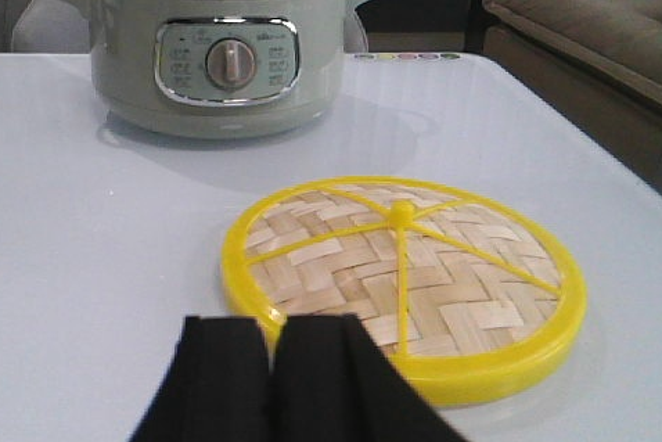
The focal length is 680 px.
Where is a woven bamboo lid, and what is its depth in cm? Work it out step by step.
Location: (467, 294)
Edges: (241, 216), (570, 343)
Size in the image = sqrt((570 - 241)^2 + (343 - 216)^2) = 353 px
True size ≈ 21.2 cm
Depth = focal length * true size / size in the image = 680 * 21.2 / 353 = 40.8 cm
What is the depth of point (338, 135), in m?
0.65
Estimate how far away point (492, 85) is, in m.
0.79
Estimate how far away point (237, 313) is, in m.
0.39
